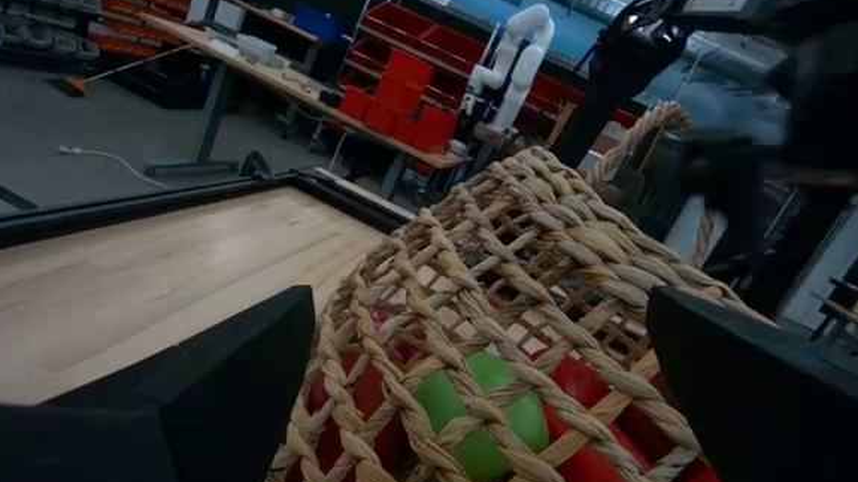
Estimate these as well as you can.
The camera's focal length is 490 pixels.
How far does the hand have to reach forward to get level with the basket at (517, 273)? [inches] Number only.
=> 2.3
Are you pointing at the basket at (517, 273) closely enough that the miss is under 0.5 inches? Answer yes or no.
=> No.
